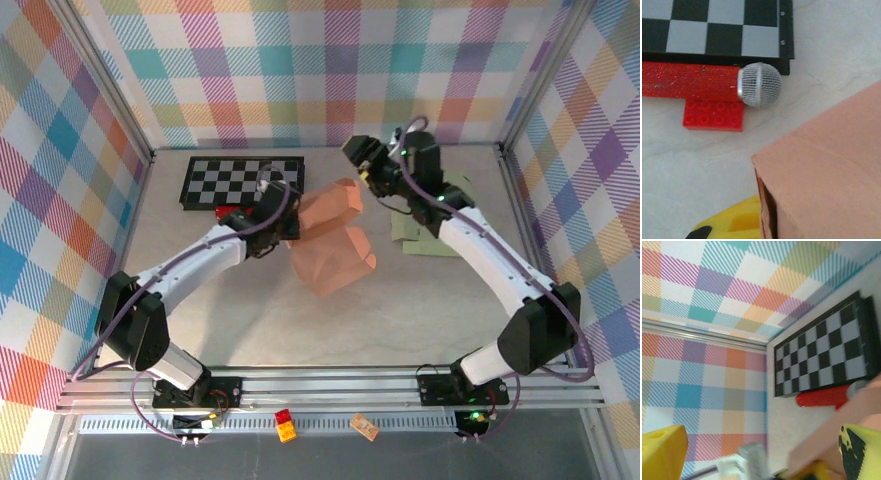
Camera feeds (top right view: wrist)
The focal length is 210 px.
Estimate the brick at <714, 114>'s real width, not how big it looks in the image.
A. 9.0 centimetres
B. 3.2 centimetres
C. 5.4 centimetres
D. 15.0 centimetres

B. 3.2 centimetres

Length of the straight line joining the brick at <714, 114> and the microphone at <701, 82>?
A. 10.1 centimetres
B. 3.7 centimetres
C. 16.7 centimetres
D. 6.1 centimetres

B. 3.7 centimetres

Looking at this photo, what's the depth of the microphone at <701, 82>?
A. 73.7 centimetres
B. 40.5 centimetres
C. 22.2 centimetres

C. 22.2 centimetres

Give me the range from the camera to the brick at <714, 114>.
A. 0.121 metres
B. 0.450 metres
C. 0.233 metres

C. 0.233 metres

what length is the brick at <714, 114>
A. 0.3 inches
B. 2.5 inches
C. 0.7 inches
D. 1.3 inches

B. 2.5 inches

